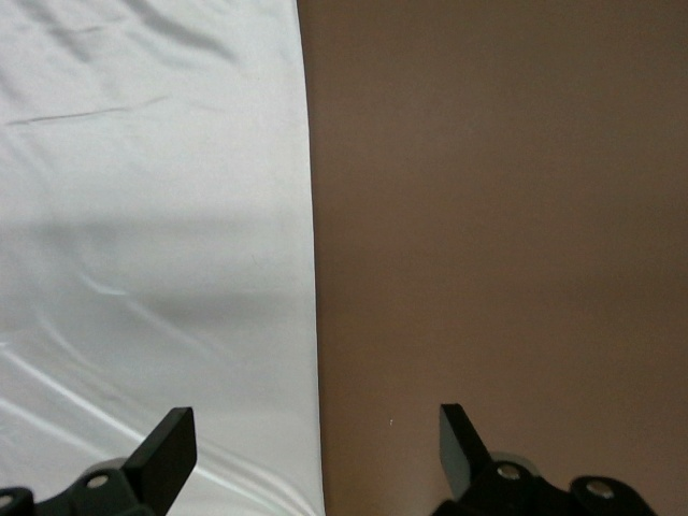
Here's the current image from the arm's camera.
depth of the point at x=484, y=466
Use mm.

The depth of the point at x=484, y=466 is 112 millimeters.

What depth would a depth sensor at the camera report for the point at x=151, y=258? Use mm.

The camera depth at the point at x=151, y=258 is 471 millimeters.

How far back from the lens is the point at x=475, y=420? Use mm.

Looking through the camera, the point at x=475, y=420 is about 542 millimeters away.

